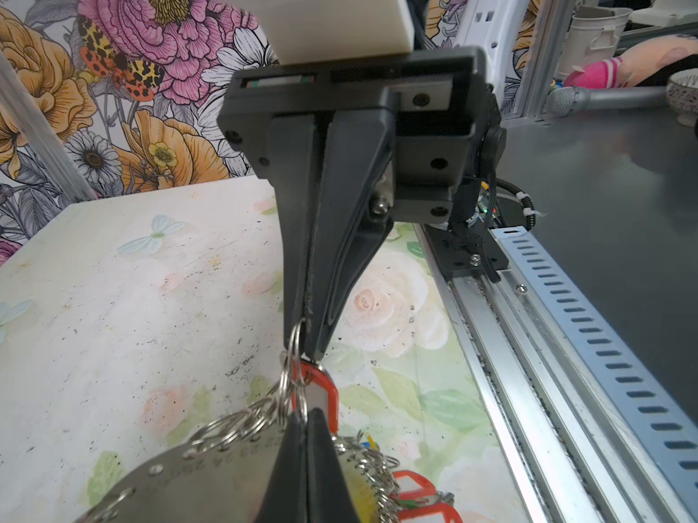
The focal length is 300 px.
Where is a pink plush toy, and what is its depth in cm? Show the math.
Pixel: (623, 71)
Edge pixels: (627, 49), (640, 82)
Size in the image = sqrt((640 - 627)^2 + (82 - 49)^2) = 35 px
True size: about 6.0 cm
Distance from the camera = focal length * true size / size in the image = 300 * 6.0 / 35 = 51.4 cm
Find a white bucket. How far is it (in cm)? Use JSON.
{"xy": [596, 28], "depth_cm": 59.6}
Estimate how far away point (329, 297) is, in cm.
10.0
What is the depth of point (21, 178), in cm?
62.9
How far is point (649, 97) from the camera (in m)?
0.52
